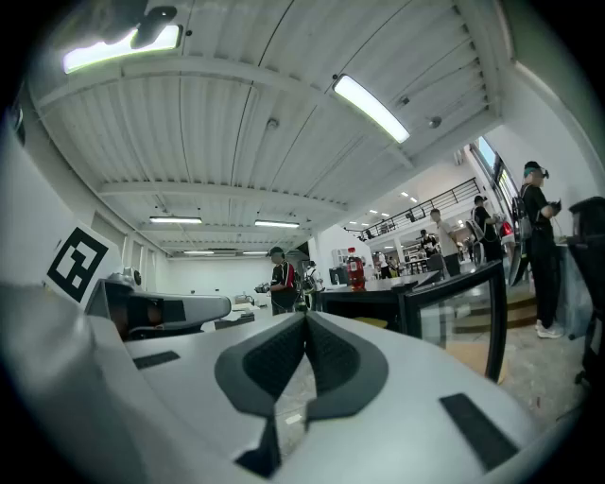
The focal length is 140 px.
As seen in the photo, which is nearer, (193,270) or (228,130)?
(228,130)

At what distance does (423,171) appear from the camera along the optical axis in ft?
6.345

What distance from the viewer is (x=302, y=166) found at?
2.169m

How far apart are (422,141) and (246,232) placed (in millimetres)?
4517

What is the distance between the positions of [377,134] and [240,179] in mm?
2244

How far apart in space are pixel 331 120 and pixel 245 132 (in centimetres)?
105.5

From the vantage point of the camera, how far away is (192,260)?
4571 millimetres

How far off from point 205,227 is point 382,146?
14.537ft

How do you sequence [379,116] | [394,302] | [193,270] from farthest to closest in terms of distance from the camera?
1. [193,270]
2. [379,116]
3. [394,302]

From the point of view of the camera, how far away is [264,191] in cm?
261.7

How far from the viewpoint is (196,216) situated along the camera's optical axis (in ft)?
9.689

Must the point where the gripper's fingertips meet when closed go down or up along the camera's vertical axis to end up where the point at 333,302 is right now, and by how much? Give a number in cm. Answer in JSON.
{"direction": "down", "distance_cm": 20.2}

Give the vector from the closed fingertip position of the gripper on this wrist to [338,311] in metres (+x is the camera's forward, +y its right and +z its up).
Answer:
(0.456, 0.153, -0.247)

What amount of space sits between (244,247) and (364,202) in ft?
13.712

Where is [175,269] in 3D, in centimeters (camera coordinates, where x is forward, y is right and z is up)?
(426.0, -488.6, -110.1)

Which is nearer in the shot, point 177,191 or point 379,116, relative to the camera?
point 379,116

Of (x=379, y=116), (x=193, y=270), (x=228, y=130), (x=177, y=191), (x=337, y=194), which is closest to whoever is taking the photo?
(x=379, y=116)

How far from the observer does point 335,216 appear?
3932mm

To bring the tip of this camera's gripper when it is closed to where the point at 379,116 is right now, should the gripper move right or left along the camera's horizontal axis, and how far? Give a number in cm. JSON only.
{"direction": "right", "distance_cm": 78.6}

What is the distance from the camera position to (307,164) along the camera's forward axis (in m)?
2.118

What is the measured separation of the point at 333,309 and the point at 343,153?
87.04 inches

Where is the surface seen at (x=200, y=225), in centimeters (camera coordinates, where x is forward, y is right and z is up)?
(341.7, -285.2, 42.3)

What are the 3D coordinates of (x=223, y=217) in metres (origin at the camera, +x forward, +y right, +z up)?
(3.302, -2.045, 0.579)

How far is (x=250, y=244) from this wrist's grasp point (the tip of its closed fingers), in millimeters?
5344

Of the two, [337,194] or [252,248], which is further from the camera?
[252,248]

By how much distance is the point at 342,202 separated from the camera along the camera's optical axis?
11.423 feet

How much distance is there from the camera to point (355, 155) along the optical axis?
2.014m
